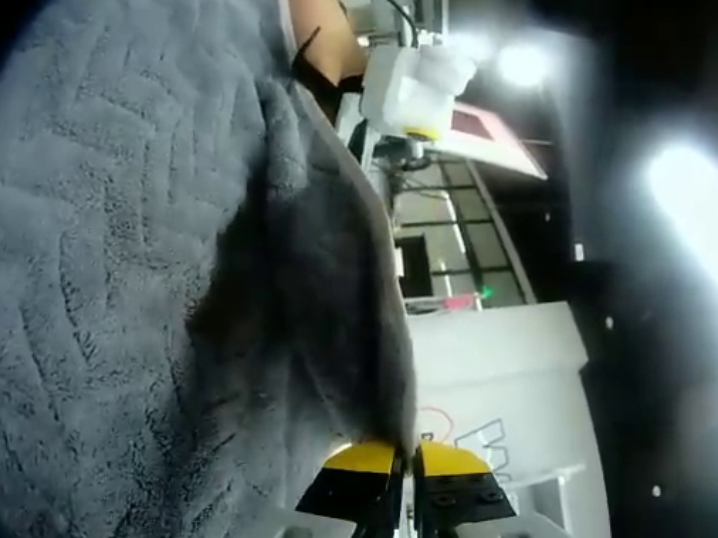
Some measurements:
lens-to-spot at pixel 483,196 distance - 16 ft
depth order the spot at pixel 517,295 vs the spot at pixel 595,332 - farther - the spot at pixel 517,295
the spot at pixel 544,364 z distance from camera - 7 ft
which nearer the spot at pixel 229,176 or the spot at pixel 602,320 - the spot at pixel 229,176
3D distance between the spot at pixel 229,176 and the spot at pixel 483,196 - 17 ft
